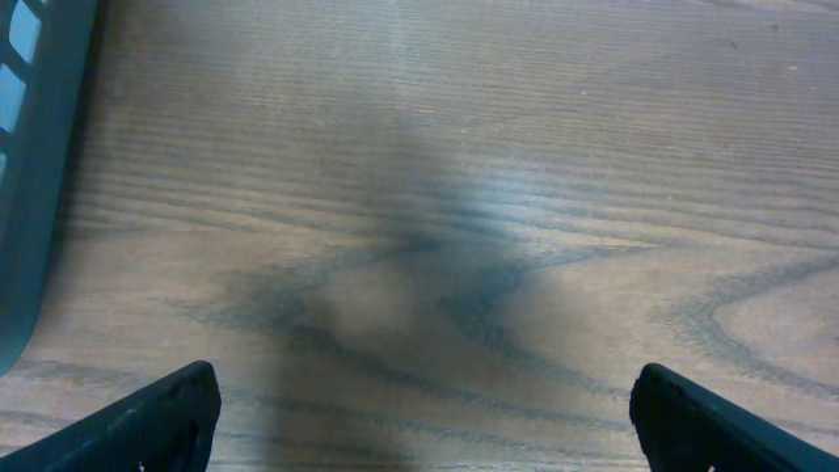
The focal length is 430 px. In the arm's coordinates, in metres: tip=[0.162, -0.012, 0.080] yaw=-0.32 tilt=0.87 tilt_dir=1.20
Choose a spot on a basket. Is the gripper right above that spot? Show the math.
Basket: pixel (37, 171)
Where the gripper would land: (405, 405)
Offset right in the image ≈ -0.171 m
Offset up in the image ≈ 0.096 m
Image right, in the arm's axes = (cos(yaw), sin(yaw)) = (cos(-0.32), sin(-0.32)) = (0.949, -0.315)
Image up, in the arm's axes = (-sin(yaw), cos(yaw)) = (0.315, 0.949)
Move = offset right × image right + offset up × image up = -0.171 × (0.949, -0.315) + 0.096 × (0.315, 0.949) = (-0.132, 0.145) m
Target = tip + move = (0.162, -0.012) + (-0.132, 0.145) = (0.030, 0.133) m
Distance to move = √((-0.132)² + 0.145²) = 0.196 m
Lined up (within 0.02 m)? 0.196 ≥ 0.02, so no
